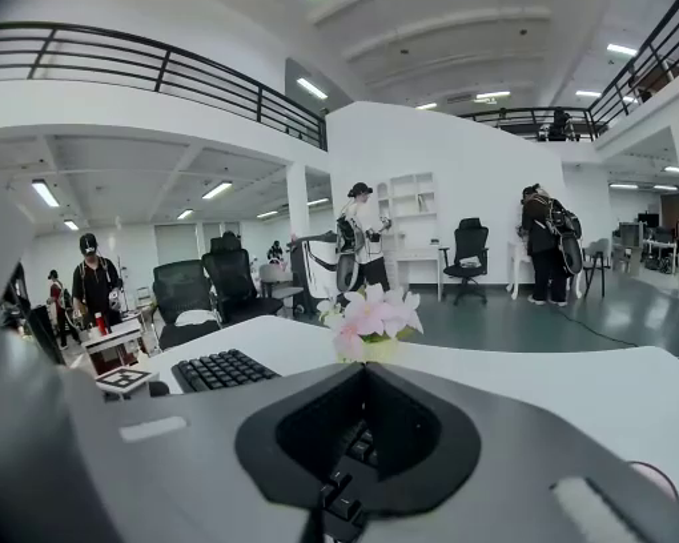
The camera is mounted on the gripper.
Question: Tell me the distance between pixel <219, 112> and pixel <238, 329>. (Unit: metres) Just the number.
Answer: 2.651

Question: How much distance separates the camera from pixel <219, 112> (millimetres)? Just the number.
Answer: 1857

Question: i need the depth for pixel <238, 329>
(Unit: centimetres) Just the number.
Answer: 63.4

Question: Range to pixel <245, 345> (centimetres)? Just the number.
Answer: 52.0

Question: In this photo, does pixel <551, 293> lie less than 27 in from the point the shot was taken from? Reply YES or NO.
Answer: NO.

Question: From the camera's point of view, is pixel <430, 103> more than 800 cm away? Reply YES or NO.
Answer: NO.

